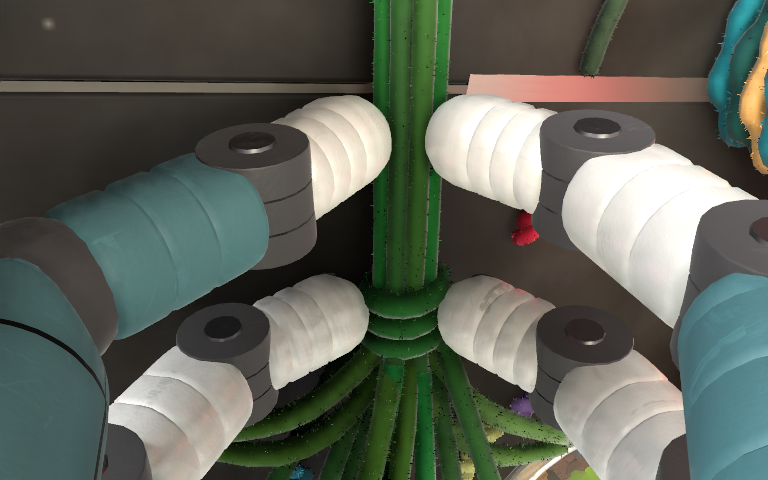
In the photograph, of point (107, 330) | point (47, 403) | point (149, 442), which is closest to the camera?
point (47, 403)

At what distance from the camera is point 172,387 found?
0.114 meters

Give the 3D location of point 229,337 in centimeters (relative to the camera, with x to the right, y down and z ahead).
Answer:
(-2.6, 1.7, 12.5)

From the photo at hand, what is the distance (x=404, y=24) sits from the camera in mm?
116

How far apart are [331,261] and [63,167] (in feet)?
0.180

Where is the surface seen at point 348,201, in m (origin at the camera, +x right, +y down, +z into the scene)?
(-0.007, -0.008, 0.148)

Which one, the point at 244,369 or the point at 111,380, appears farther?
the point at 111,380

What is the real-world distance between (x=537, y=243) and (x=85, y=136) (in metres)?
0.101

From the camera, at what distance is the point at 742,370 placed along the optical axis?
0.207 ft

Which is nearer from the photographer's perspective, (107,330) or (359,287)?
(107,330)

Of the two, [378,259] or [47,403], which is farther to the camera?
[378,259]

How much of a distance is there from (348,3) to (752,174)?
12.2 cm

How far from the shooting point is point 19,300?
0.070m

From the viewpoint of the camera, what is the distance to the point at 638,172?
95 mm

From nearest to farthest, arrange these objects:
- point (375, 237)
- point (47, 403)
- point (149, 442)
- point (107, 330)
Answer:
point (47, 403) → point (107, 330) → point (149, 442) → point (375, 237)

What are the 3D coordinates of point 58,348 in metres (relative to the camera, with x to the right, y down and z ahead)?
(-0.030, 0.010, 0.068)

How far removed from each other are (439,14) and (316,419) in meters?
0.083

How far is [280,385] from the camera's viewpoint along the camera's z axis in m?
0.132

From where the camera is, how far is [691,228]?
84mm

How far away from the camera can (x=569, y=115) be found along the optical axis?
0.111m

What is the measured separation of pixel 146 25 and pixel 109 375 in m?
0.069

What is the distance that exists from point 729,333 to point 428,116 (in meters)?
0.067

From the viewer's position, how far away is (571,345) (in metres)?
0.122
